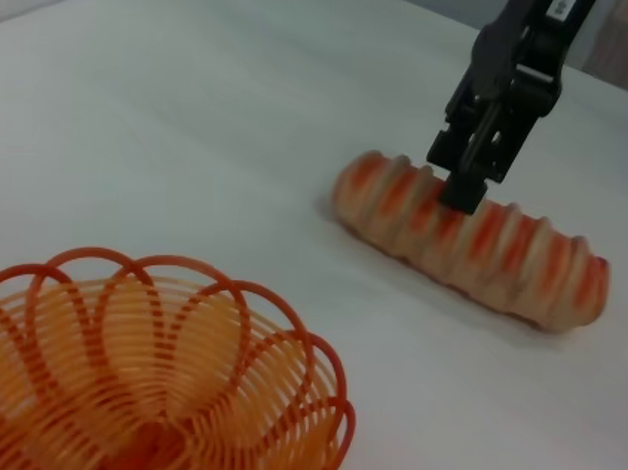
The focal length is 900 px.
Query: Grasp planning: width of the bread at (502, 257)? No need to be exact. Write numbers in words.
Result: two inches
Query: In this image, which is closer: the bread at (502, 257) or the basket at (140, 386)?
Result: the basket
Query: Estimate the physical length of the bread at (502, 257) from the picture. No need to be exact. Write numbers in words.
Result: five inches
